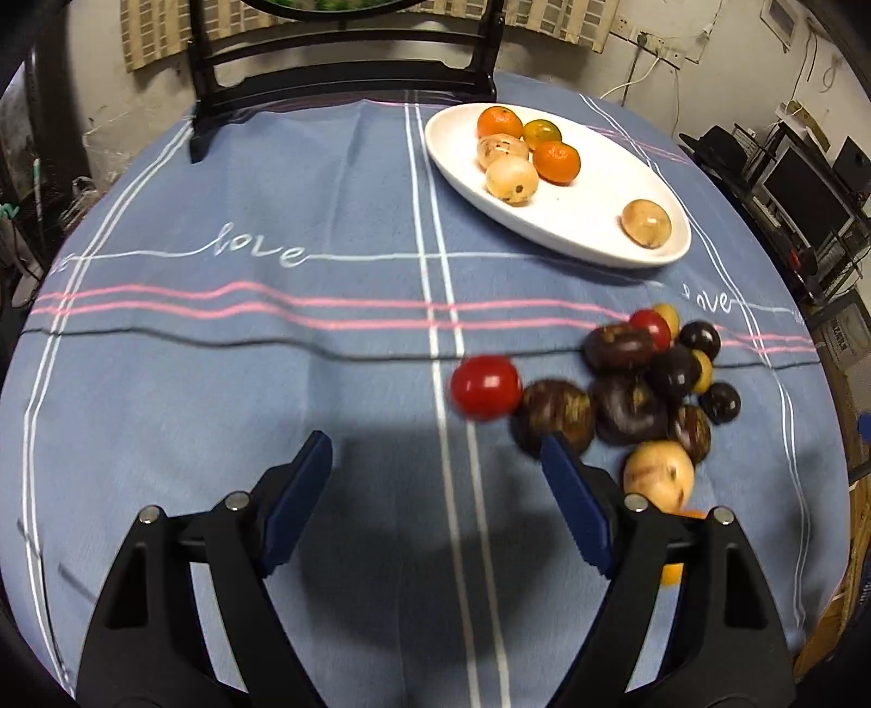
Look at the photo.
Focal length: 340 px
To be horizontally centred in the photo, the white plate near column 576, row 219 would need to move left.
Pushing the white plate near column 576, row 219 to the dark red tomato near column 485, row 384 moves it, in depth from the camera, closer
The white plate near column 576, row 219 is the target; the vertical direction the dark red tomato near column 485, row 384 needs to travel in the image is up.
